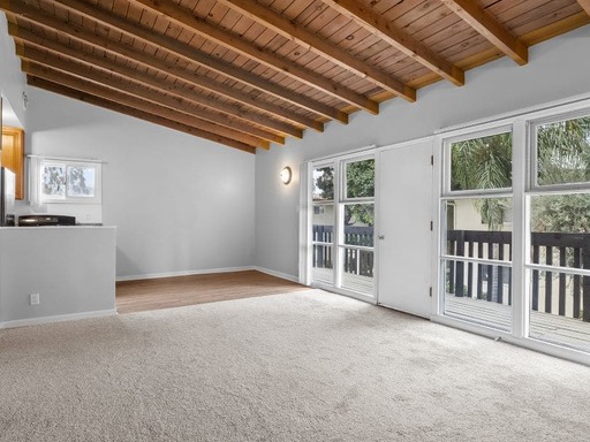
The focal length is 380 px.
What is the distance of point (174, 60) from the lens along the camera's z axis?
172 inches

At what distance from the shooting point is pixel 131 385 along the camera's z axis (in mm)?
2372

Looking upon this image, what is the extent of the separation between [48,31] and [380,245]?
4471 mm

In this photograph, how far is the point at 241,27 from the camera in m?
3.45

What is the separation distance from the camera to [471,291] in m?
4.36

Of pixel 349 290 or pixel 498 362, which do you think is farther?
pixel 349 290

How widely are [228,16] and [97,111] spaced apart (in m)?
3.85

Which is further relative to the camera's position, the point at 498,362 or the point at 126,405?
the point at 498,362

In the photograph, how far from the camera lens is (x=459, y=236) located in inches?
156

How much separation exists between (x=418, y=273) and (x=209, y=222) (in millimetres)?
4232

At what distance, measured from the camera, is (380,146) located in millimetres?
4578

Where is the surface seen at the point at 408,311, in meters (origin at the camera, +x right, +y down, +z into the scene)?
(1.27, 1.02, 4.22)

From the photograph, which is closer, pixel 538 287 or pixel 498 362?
pixel 498 362

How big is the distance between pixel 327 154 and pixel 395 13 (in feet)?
8.54

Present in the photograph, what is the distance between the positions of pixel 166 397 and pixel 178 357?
66 centimetres

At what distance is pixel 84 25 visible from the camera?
389cm

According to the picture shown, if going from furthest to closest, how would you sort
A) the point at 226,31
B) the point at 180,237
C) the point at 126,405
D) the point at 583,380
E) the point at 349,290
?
the point at 180,237
the point at 349,290
the point at 226,31
the point at 583,380
the point at 126,405

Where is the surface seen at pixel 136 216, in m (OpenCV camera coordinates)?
(-2.70, -0.07, 6.41)

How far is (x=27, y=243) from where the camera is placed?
370 centimetres

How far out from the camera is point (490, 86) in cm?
340

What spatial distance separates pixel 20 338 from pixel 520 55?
4.84 metres

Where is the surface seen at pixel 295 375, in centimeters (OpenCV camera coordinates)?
(0, 105, 254)

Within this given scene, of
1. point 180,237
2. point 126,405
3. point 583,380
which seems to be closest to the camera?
point 126,405
